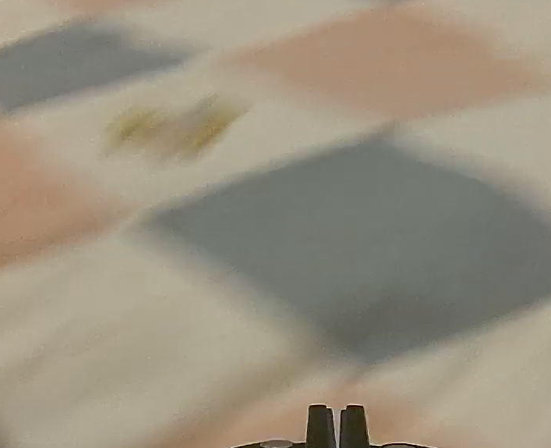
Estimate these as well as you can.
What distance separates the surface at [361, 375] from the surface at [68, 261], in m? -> 0.152
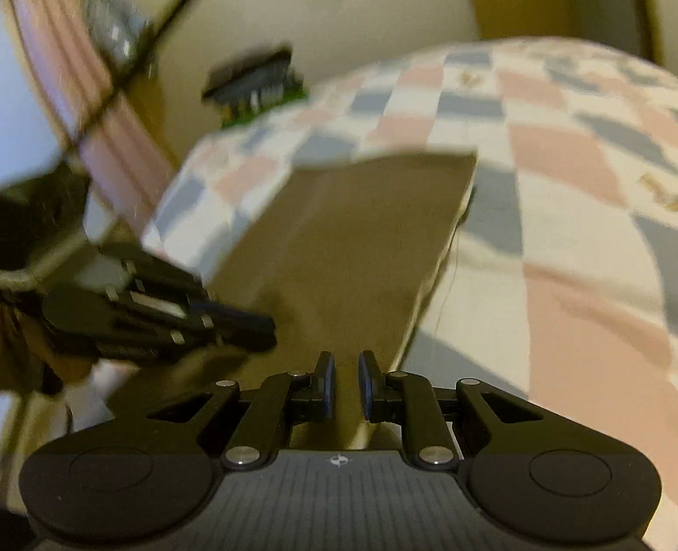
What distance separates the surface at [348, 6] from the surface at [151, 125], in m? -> 1.303
